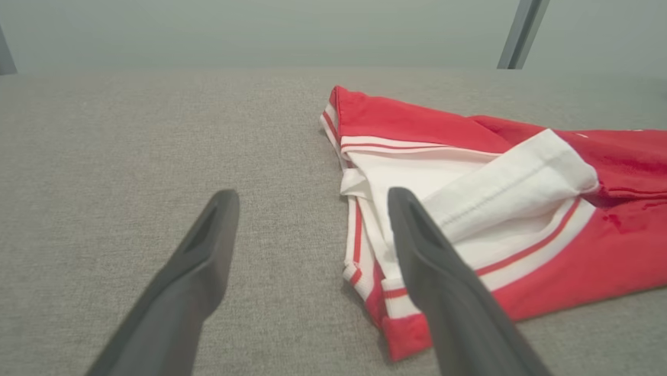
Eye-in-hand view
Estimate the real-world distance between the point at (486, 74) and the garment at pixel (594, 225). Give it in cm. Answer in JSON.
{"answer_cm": 27.2}

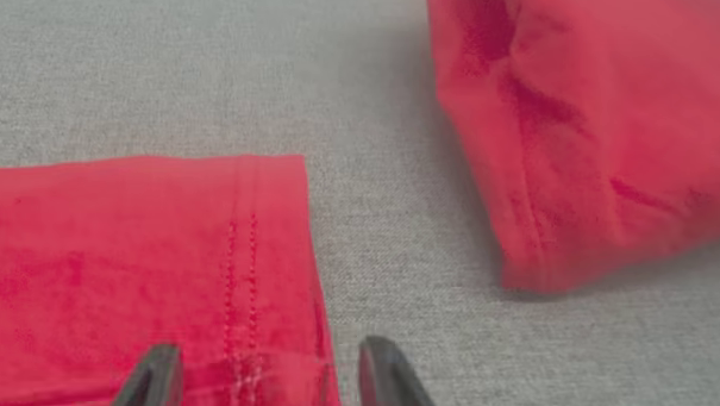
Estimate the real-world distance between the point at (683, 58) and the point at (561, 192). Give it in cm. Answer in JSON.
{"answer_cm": 5.8}

